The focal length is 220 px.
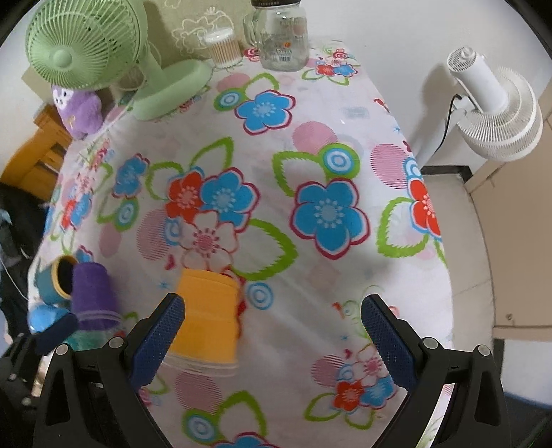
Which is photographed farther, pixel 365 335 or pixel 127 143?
pixel 127 143

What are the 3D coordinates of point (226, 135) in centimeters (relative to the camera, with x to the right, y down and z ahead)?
(-6.6, -12.0, 27.6)

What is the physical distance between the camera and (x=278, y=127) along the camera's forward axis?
0.268 meters

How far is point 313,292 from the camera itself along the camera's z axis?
199mm

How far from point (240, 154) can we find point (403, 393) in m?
0.335

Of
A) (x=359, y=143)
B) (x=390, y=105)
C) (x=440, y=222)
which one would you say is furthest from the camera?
(x=440, y=222)

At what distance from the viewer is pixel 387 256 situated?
0.200 m

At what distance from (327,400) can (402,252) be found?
16.9 centimetres

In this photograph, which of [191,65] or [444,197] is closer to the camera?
[191,65]

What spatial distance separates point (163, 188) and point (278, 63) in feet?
0.884

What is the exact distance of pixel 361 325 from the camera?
0.599 ft

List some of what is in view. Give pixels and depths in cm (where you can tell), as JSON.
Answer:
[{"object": "purple plush toy", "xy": [78, 109]}, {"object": "green desk fan", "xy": [94, 50]}, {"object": "small cotton-swab jar", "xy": [223, 48], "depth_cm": 30.3}, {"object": "white floor fan", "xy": [495, 104]}]

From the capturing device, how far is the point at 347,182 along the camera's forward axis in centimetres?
23.1

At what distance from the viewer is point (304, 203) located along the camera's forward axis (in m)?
0.230

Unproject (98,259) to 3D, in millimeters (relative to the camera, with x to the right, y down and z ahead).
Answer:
(-263, 50, 246)

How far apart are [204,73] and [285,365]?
0.469 meters

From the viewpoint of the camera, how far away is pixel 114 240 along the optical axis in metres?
0.250

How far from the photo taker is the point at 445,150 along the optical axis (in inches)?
31.42
